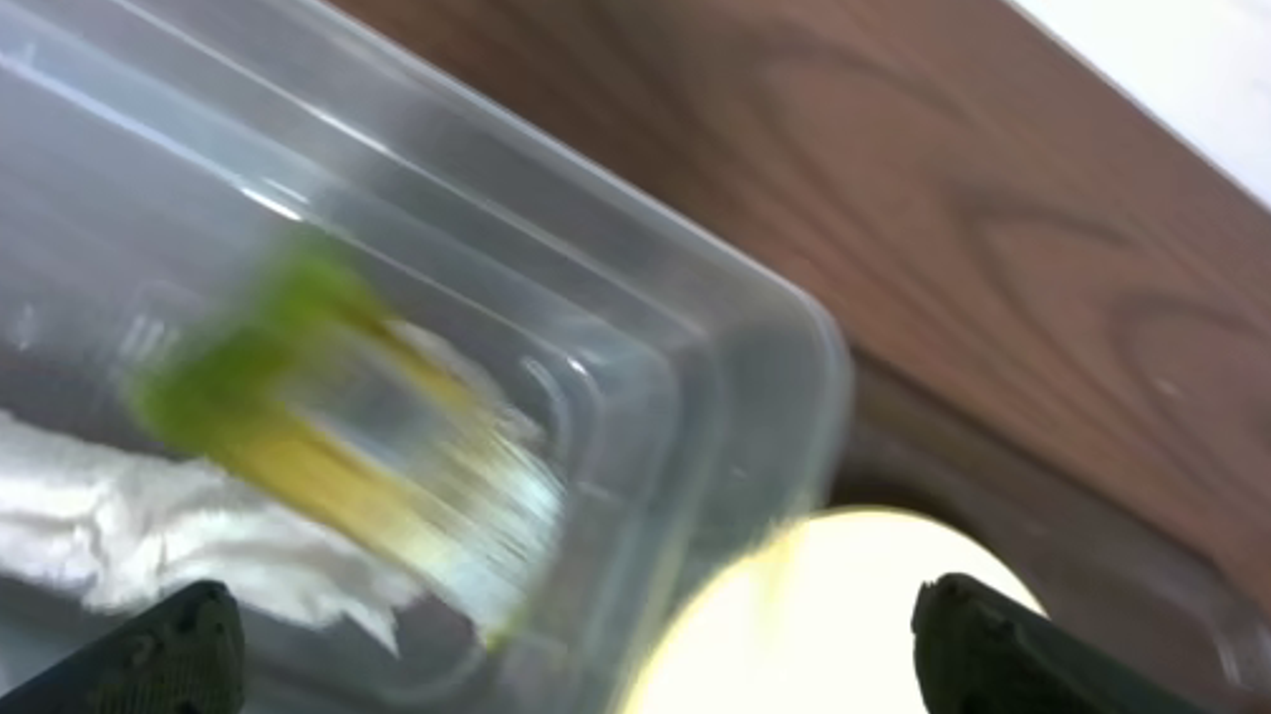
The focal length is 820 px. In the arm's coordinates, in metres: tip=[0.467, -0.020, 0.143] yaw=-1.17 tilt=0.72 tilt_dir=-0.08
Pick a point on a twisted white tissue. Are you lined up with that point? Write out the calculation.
Twisted white tissue: at (81, 518)
Going straight down, the gripper lands at: (378, 536)
Error right in the image ≈ -0.067 m
Error up in the image ≈ 0.006 m
Image right, in the arm's axes = (cos(yaw), sin(yaw)) = (cos(-1.17), sin(-1.17)) = (0.390, -0.921)
Image up, in the arm's axes = (-sin(yaw), cos(yaw)) = (0.921, 0.390)
Move = error right × image right + error up × image up = -0.067 × (0.390, -0.921) + 0.006 × (0.921, 0.390) = (-0.021, 0.064) m
New position = tip + move = (0.467, -0.020) + (-0.021, 0.064) = (0.446, 0.044) m
Length of the move = √((-0.021)² + 0.064²) = 0.067 m
Lined up (within 0.02 m)? 0.067 ≥ 0.02, so no
